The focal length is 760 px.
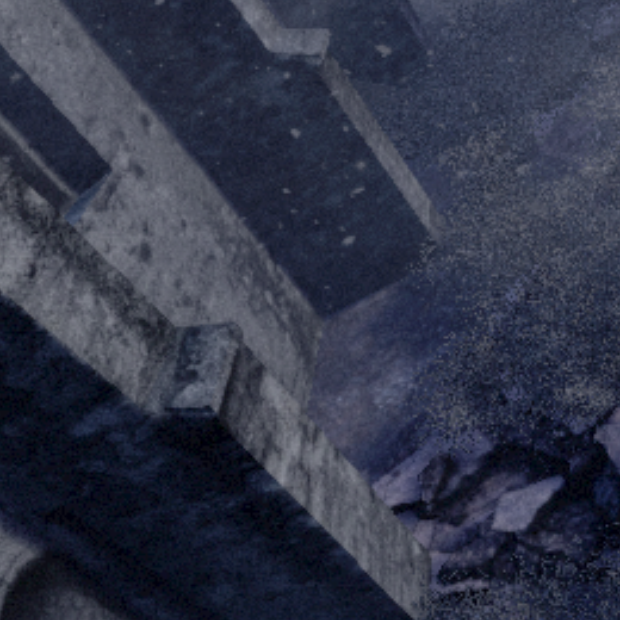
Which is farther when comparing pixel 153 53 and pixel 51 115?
pixel 153 53

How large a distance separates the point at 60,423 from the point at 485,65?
7.55 m

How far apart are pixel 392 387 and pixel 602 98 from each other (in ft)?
10.4

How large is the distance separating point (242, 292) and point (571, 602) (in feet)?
13.8

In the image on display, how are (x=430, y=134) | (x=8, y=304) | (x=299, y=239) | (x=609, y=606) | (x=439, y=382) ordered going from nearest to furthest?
1. (x=8, y=304)
2. (x=609, y=606)
3. (x=439, y=382)
4. (x=299, y=239)
5. (x=430, y=134)

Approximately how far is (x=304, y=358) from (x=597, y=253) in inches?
117

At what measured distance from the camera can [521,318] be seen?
18.1 feet

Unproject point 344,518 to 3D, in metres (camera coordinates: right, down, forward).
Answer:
(0.19, 1.12, 3.92)

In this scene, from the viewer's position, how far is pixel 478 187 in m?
7.63

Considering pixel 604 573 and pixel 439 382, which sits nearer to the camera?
pixel 604 573

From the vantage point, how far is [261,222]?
7760 millimetres

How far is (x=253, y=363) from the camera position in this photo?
3846mm

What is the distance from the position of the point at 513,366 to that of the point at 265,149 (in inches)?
128

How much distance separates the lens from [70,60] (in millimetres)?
6449

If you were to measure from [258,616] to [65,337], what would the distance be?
2.12 meters

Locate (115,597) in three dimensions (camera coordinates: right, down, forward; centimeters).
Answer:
(-116, 172, 429)

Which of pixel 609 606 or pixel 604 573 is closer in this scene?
pixel 609 606

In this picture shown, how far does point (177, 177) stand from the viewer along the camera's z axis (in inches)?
277

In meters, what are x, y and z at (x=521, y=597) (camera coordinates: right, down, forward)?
(1.17, 1.60, 4.00)

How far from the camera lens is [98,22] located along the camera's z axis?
686 centimetres

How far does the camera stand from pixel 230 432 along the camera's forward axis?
3387 mm

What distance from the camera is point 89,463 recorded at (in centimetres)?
363

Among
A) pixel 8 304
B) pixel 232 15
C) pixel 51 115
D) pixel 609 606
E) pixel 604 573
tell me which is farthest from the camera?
pixel 232 15
